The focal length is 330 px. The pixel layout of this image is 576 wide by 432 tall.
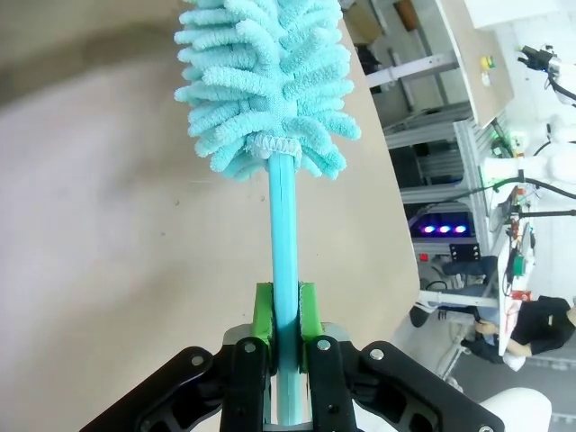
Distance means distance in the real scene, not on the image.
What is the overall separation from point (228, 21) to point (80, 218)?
0.165m

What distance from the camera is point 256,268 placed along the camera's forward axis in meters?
0.287

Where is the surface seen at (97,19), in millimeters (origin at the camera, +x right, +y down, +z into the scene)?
(-150, -158, 189)

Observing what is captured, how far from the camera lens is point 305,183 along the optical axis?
0.325m

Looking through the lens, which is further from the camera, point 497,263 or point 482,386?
point 482,386

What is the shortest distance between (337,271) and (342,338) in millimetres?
246

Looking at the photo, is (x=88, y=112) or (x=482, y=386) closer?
(x=88, y=112)

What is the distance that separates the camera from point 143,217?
223 mm

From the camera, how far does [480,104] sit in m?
1.034

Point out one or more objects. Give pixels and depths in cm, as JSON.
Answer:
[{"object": "fluffy teal duster", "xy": [265, 81], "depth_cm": 10.8}]

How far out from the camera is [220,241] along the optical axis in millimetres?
264

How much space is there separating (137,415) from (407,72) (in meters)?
1.419

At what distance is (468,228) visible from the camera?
1.746 meters

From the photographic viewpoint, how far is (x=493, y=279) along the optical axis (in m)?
1.275

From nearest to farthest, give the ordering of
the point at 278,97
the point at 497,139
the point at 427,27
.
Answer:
the point at 278,97, the point at 497,139, the point at 427,27

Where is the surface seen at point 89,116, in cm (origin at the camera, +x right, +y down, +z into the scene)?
(-14.2, -7.5, 19.4)

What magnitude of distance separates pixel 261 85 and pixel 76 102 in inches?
6.56

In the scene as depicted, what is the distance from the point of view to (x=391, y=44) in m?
2.068
